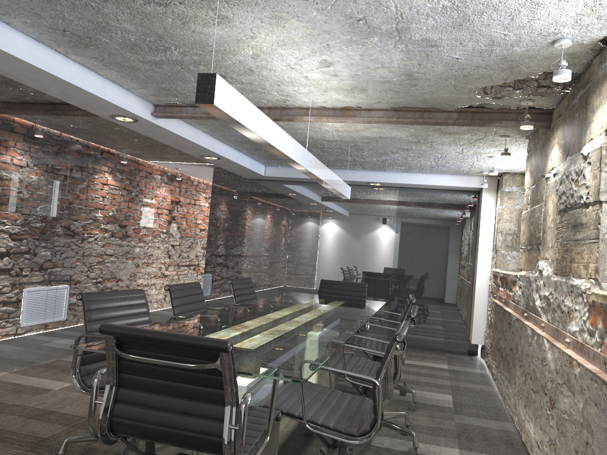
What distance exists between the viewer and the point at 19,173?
399 cm

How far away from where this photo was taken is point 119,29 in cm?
262

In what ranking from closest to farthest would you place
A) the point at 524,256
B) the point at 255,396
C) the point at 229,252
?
the point at 255,396 → the point at 524,256 → the point at 229,252

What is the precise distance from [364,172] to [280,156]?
12.3 ft

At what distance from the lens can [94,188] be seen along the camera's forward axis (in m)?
4.88

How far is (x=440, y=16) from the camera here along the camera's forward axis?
218 cm

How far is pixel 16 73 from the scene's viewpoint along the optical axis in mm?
3055

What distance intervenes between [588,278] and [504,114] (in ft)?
5.04

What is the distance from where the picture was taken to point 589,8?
6.61 feet

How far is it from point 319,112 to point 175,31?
4.66 ft

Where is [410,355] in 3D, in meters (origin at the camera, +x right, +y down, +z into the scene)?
(1.24, 1.48, 6.09)

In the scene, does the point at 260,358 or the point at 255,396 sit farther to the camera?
the point at 255,396

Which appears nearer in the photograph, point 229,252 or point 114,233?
point 114,233

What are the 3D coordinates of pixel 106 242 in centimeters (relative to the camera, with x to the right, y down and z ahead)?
(-192, 14, 512)

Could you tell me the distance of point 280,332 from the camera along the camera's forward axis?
2.66 meters

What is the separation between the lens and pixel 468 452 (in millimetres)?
3162

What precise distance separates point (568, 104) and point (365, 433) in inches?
82.9

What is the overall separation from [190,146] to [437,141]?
2.30 metres

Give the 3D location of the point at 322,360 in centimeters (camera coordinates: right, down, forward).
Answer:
(7, 52, 207)

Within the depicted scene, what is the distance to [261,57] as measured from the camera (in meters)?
2.84

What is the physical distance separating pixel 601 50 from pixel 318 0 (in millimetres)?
1319

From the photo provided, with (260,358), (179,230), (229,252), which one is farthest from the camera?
(229,252)
